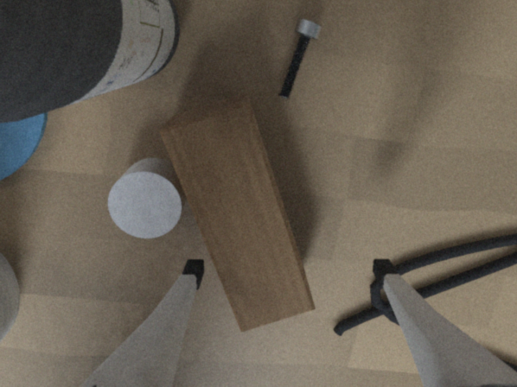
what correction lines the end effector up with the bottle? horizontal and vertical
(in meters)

left: 0.044 m and up: 0.094 m

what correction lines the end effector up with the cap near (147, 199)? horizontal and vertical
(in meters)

left: 0.063 m and up: 0.030 m

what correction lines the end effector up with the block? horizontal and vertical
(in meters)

left: 0.021 m and up: 0.029 m

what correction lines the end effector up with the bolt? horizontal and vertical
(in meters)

right: 0.008 m and up: 0.100 m

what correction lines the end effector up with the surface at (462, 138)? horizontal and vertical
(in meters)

right: 0.091 m and up: 0.050 m

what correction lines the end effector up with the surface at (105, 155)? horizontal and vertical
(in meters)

left: 0.087 m and up: 0.045 m

